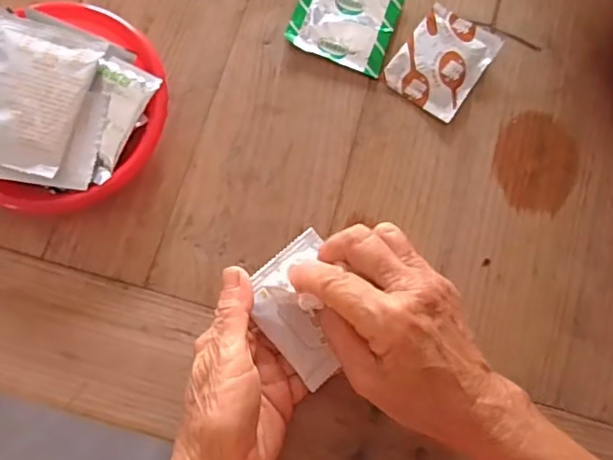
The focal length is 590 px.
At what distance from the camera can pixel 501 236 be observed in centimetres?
39.8

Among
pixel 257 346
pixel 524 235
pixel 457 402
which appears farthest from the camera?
pixel 524 235

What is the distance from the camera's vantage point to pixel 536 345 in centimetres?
38.6

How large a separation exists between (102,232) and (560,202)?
1.025 feet

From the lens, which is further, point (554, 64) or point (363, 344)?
point (554, 64)

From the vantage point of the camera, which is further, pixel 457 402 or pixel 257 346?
pixel 257 346

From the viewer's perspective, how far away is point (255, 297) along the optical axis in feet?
1.168

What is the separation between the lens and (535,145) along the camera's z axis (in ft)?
1.348

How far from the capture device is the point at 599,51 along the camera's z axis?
420 millimetres

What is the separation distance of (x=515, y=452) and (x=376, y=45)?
279mm

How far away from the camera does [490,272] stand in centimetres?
39.4

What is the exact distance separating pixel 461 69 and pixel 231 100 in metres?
0.166

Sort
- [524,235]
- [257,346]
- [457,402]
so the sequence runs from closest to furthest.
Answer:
1. [457,402]
2. [257,346]
3. [524,235]

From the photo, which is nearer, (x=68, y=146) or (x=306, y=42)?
(x=68, y=146)

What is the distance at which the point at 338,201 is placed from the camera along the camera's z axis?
40.3cm

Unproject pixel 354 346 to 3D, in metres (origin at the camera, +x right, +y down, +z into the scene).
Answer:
(0.025, 0.060, 0.309)

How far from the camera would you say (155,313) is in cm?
39.0

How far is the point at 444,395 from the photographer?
28.7 cm

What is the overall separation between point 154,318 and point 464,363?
7.83 inches

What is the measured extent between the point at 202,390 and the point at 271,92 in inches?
8.21

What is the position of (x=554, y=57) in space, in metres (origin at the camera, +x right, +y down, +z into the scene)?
(0.186, -0.129, 0.422)

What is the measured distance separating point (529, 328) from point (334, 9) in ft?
0.864

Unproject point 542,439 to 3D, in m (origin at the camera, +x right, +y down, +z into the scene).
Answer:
(0.118, 0.104, 0.298)
